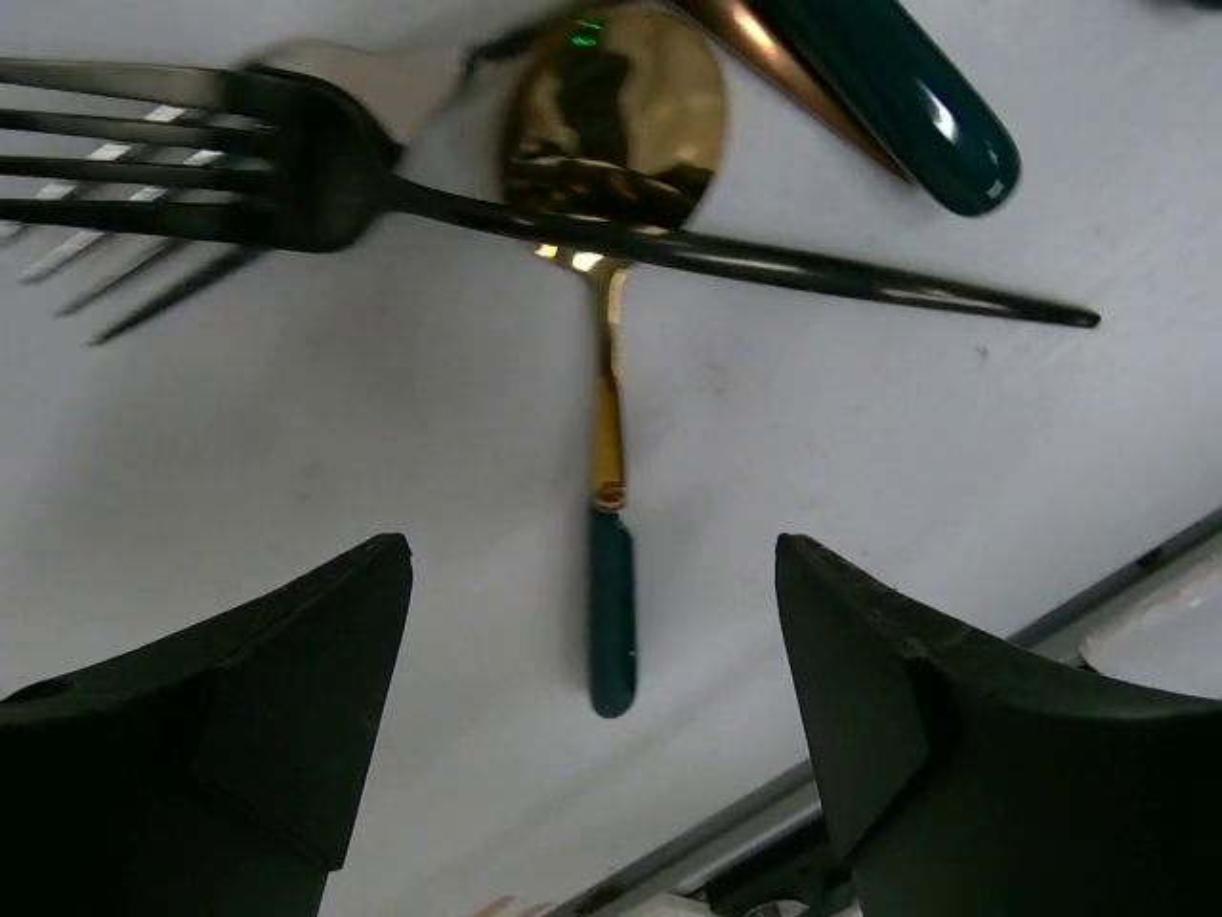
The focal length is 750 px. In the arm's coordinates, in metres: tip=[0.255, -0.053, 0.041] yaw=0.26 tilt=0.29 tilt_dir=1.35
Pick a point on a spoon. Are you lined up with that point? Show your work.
Spoon: at (613, 138)
Where the gripper would land: (573, 461)
Gap right in the image ≈ 0.010 m
Gap up in the image ≈ 0.072 m
Image right, in the arm's axes = (cos(yaw), sin(yaw)) = (cos(0.26), sin(0.26)) = (0.966, 0.257)
Image up, in the arm's axes = (-sin(yaw), cos(yaw)) = (-0.257, 0.966)
Move = gap right * image right + gap up * image up = 0.010 * (0.966, 0.257) + 0.072 * (-0.257, 0.966) = (-0.009, 0.072) m
Goal = tip + move = (0.255, -0.053) + (-0.009, 0.072) = (0.246, 0.019) m
Distance to move = sqrt((-0.009)^2 + 0.072^2) = 0.073 m
Lined up (within 0.02 m)? 0.073 >= 0.02, so no
